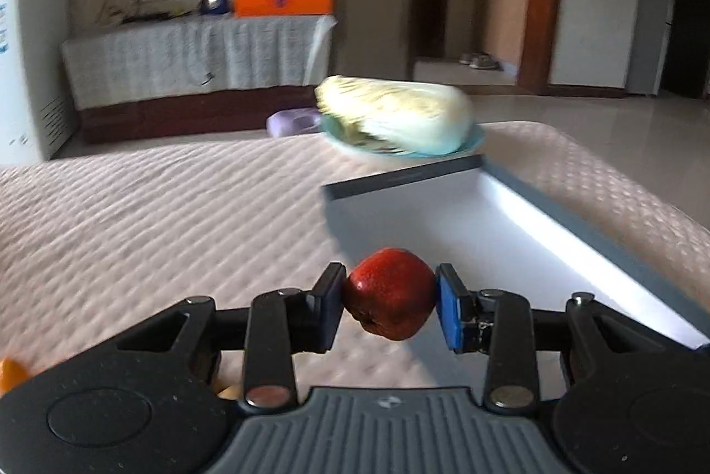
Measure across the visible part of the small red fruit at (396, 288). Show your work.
Actual span ≈ 3.1 cm
Endpoints: (361, 324), (423, 262)
Span in the image = √((423 − 361)² + (324 − 262)²) = 88 px
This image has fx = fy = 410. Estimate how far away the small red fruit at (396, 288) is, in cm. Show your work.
Depth = focal length × actual span / span in the image = 410 × 3.1 / 88 = 14.4 cm
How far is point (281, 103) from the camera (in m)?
1.763
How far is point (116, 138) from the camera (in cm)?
159.7
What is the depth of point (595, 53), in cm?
265.7
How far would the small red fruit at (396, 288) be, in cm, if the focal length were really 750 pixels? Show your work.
Depth = focal length × actual span / span in the image = 750 × 3.1 / 88 = 26.4 cm
